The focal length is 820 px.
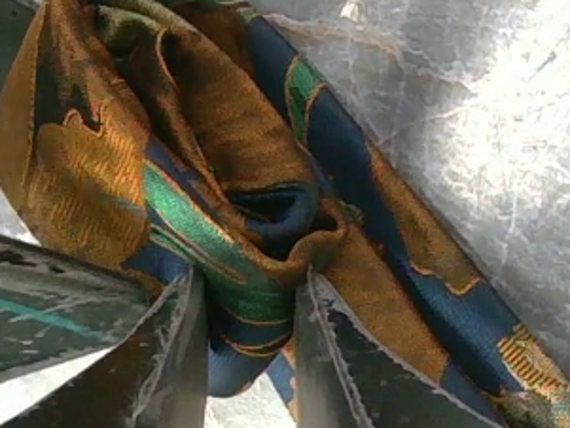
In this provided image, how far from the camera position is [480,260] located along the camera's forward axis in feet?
0.503

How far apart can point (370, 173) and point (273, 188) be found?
20 mm

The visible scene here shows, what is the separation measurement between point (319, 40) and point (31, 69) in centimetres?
5.7

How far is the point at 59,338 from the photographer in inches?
5.72

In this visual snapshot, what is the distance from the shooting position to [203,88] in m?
0.154

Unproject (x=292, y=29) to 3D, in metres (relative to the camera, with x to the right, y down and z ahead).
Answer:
(0.001, -0.038, 0.170)

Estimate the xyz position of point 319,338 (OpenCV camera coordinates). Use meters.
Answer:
(0.004, 0.017, 0.110)

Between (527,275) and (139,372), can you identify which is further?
(527,275)

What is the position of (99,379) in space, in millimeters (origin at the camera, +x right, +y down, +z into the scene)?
(-22, 19, 94)

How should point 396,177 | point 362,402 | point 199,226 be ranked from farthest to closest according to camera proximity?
point 396,177, point 199,226, point 362,402

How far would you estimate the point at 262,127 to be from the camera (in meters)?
0.154

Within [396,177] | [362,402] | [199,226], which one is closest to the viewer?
[362,402]

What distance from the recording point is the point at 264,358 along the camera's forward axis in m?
0.147

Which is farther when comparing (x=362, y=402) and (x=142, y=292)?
(x=142, y=292)

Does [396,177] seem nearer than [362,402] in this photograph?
No

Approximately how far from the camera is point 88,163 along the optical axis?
0.143m

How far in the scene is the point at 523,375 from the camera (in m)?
0.145

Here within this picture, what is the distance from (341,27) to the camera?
0.163 m

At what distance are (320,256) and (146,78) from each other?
0.148 feet

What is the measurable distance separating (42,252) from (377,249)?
61mm

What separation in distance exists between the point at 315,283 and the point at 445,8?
57 millimetres

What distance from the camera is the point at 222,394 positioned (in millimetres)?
155

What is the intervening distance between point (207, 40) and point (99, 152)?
1.26 inches
